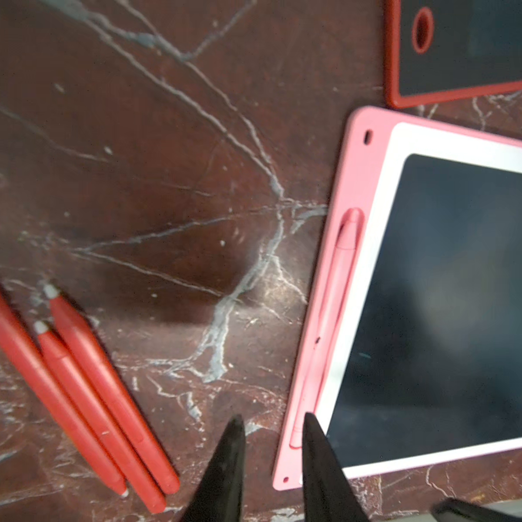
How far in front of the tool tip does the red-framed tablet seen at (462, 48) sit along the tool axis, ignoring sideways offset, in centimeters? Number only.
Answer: 5.8
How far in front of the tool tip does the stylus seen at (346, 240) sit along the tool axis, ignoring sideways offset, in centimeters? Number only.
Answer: 4.4
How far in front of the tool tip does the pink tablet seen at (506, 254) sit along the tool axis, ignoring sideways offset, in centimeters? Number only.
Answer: 6.5
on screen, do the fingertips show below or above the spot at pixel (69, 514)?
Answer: above
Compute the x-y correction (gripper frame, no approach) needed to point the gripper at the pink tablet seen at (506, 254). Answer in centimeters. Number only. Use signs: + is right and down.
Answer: 11.4, -2.6
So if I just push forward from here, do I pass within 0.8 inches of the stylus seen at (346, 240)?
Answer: no
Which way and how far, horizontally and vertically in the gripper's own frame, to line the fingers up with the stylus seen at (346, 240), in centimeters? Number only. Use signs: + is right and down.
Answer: 2.9, -4.2
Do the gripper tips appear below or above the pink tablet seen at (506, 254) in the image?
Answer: below
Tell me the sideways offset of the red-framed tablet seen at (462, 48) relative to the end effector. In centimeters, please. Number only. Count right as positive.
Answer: 6.5
